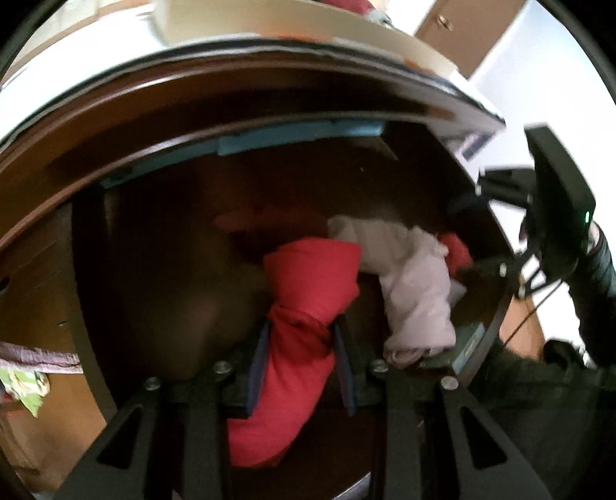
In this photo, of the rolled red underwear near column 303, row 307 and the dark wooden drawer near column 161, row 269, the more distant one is the dark wooden drawer.
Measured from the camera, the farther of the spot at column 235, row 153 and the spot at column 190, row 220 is the spot at column 235, row 153.
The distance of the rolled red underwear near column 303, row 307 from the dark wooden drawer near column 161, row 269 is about 13.6 cm.
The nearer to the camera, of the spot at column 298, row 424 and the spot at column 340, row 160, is the spot at column 298, row 424.
